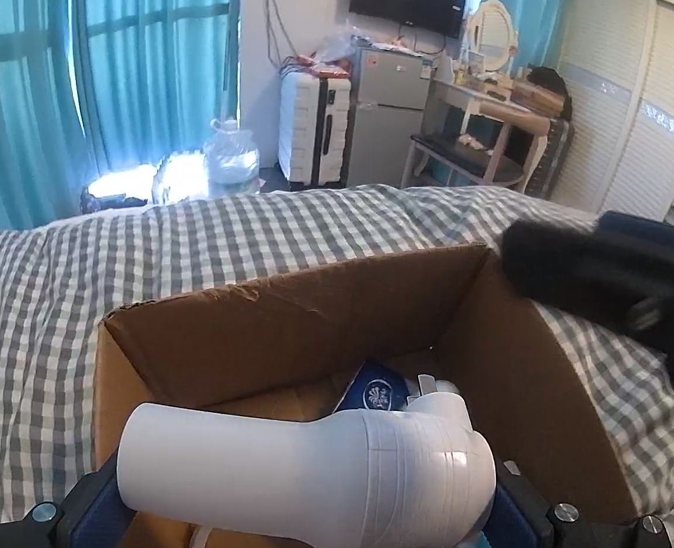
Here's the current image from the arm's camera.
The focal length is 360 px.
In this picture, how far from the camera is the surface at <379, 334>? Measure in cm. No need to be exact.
23 cm

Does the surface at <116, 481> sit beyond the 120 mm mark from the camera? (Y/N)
N

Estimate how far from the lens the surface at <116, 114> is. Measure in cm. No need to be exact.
166 cm

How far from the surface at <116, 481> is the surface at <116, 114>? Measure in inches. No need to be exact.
88 in

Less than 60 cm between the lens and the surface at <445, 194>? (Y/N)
Y

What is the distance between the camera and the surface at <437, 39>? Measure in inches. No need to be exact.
75 in

